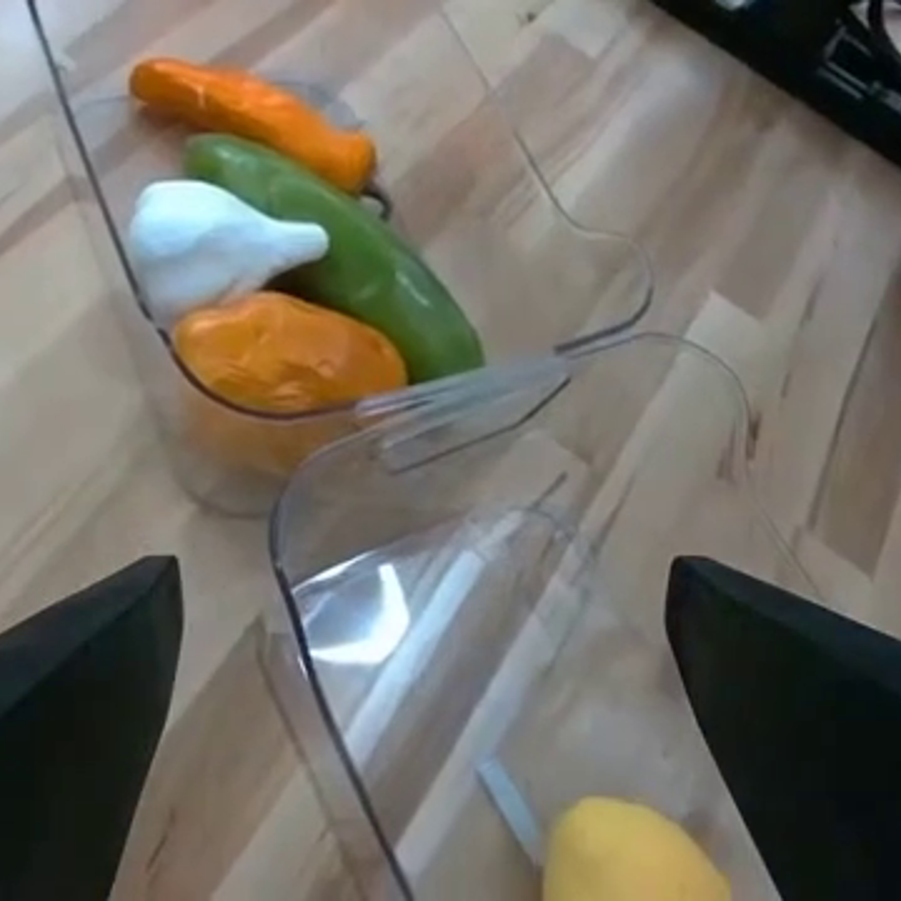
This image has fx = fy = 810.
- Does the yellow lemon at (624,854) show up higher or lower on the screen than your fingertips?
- The yellow lemon at (624,854) is lower in the photo.
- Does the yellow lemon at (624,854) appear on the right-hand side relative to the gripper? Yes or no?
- Yes
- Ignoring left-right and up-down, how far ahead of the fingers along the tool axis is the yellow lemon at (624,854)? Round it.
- 0.10 meters ahead.
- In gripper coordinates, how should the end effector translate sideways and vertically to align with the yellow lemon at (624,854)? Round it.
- You'd move 0.07 meters to the right and 0.15 meters down.
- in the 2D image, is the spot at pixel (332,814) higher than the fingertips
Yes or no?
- No.
